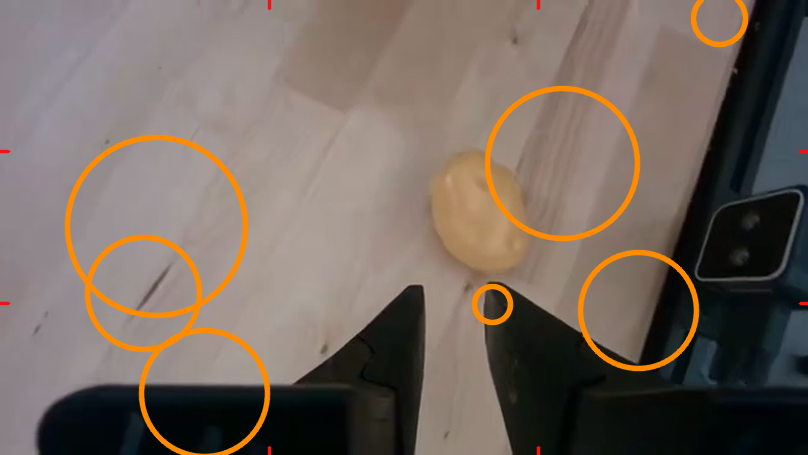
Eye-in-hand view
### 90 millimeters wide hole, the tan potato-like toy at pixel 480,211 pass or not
Yep

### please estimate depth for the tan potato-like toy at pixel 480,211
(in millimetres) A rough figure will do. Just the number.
181

